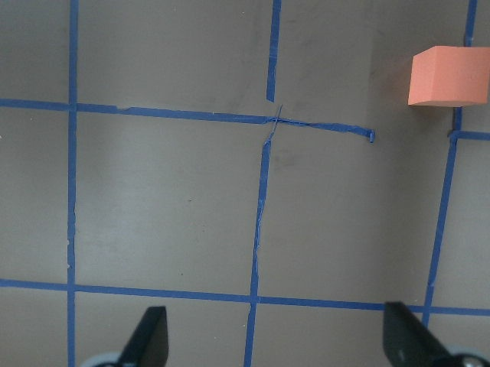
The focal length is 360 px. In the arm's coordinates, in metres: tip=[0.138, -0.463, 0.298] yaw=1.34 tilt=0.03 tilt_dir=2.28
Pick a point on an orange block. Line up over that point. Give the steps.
Orange block: pixel (449, 76)
Where the gripper would land: (253, 211)
Error right in the image ≈ 0.212 m
Error up in the image ≈ 0.152 m
Image right, in the arm's axes = (cos(yaw), sin(yaw)) = (cos(1.34), sin(1.34)) = (0.229, 0.973)
Image up, in the arm's axes = (-sin(yaw), cos(yaw)) = (-0.973, 0.229)
Move = error right × image right + error up × image up = 0.212 × (0.229, 0.973) + 0.152 × (-0.973, 0.229) = (-0.099, 0.241) m
Target = tip + move = (0.138, -0.463) + (-0.099, 0.241) = (0.039, -0.222) m
Distance to move = √((-0.099)² + 0.241²) = 0.261 m
Lined up before moving (within 0.02 m)? 0.261 ≥ 0.02, so no
